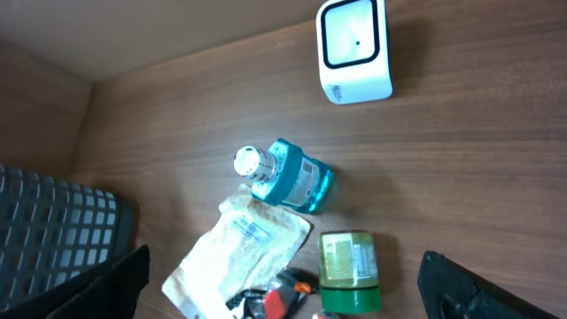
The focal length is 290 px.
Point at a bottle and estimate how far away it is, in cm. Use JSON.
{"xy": [292, 178], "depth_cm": 31.6}
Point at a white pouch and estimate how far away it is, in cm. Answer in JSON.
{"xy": [239, 255], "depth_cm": 42.0}
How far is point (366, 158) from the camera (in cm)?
39.5
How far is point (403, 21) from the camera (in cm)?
42.0
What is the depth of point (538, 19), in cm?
33.7
